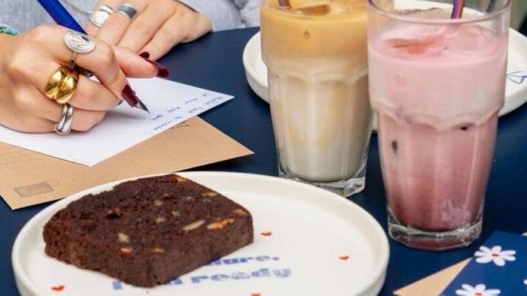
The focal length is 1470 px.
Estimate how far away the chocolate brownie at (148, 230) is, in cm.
85.8
